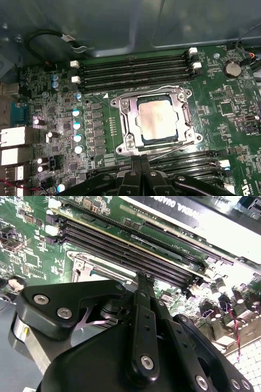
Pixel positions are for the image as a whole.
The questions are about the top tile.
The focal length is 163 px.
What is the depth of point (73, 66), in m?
0.188
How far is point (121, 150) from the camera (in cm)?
18.4
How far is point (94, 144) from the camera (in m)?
0.183
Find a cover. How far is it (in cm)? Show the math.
Location: (127, 118)
Edge pixels: (149, 90), (160, 152)
Size in the image = √((160 − 149)² + (152 − 90)²) = 63 px
True size ≈ 7.4 cm
Depth = focal length × true size ÷ size in the image = 163 × 7.4 ÷ 63 = 19.1 cm
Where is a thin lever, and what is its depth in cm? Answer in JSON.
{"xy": [174, 150], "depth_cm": 18.4}
